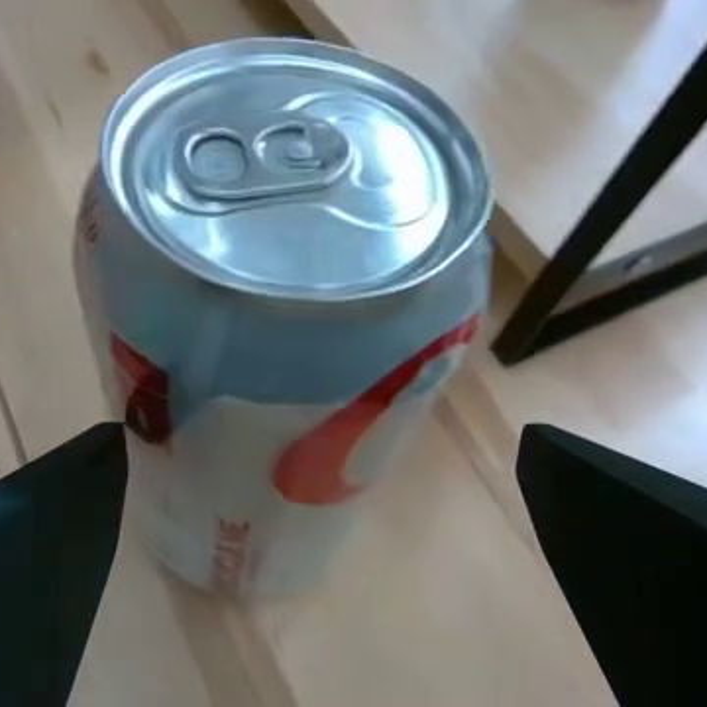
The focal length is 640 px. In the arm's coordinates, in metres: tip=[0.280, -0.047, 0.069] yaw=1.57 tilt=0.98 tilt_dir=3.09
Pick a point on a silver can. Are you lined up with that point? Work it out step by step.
Silver can: pixel (285, 246)
Going straight down, the gripper lands at: (343, 460)
Offset right in the picture ≈ -0.012 m
Offset up in the picture ≈ 0.007 m
Picture right, in the arm's axes = (cos(yaw), sin(yaw)) = (cos(1.57), sin(1.57)) = (0.001, 1.000)
Picture up, in the arm's axes = (-sin(yaw), cos(yaw)) = (-1.000, 0.001)
Move = offset right · picture right + offset up · picture up = -0.012 · (0.001, 1.000) + 0.007 · (-1.000, 0.001) = (-0.007, -0.012) m
Target = tip + move = (0.280, -0.047) + (-0.007, -0.012) = (0.273, -0.059) m
Length of the move = √((-0.007)² + (-0.012)²) = 0.014 m
Lined up (within 0.02 m)? 0.014 < 0.02, so yes
